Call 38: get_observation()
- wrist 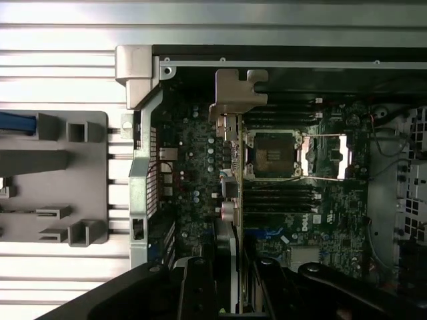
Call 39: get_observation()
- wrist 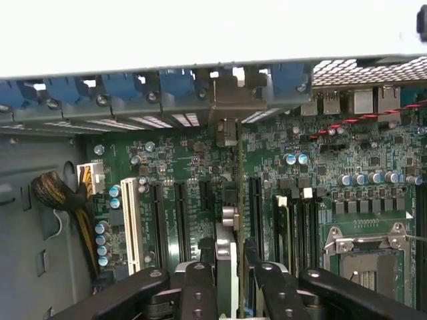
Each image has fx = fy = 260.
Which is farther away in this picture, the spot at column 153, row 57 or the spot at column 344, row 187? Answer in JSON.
{"value": "spot at column 344, row 187"}
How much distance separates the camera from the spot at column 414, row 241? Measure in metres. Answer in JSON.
{"value_m": 0.226}
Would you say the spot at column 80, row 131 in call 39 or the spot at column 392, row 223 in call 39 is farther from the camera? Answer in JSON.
{"value": "spot at column 392, row 223 in call 39"}
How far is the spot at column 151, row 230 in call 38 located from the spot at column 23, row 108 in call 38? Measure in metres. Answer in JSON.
{"value_m": 0.297}
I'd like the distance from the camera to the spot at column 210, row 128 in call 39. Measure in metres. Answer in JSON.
{"value_m": 0.215}
